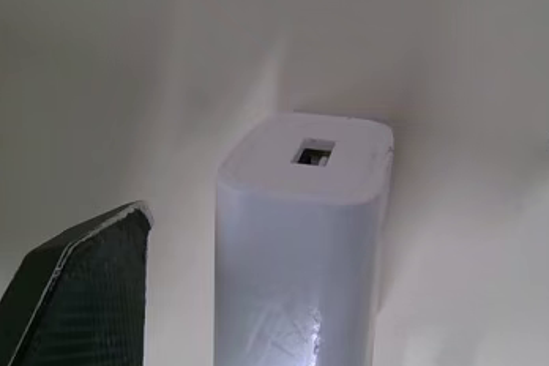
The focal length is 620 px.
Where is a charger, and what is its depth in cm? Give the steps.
Location: (302, 314)
Endpoints: (215, 288), (375, 305)
Size in pixels = √((375 − 215)² + (305 − 288)²) = 161 px
True size ≈ 2.4 cm
Distance = focal length × true size ÷ size in pixels = 620 × 2.4 ÷ 161 = 9.2 cm
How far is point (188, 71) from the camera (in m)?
0.114
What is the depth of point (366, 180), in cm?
8.6
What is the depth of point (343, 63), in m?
0.107
